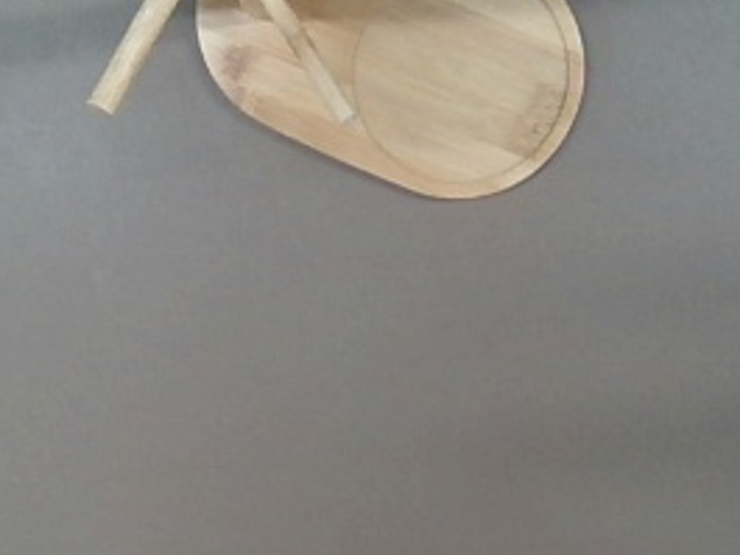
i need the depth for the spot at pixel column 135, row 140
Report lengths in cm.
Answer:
61.9
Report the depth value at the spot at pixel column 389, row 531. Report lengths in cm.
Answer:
64.4
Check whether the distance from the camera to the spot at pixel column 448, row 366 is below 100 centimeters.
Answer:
yep
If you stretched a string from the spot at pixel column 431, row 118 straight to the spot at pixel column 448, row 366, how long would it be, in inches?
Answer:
5.6
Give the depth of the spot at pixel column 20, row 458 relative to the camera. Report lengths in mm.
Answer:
630
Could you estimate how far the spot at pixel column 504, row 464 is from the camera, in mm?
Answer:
644
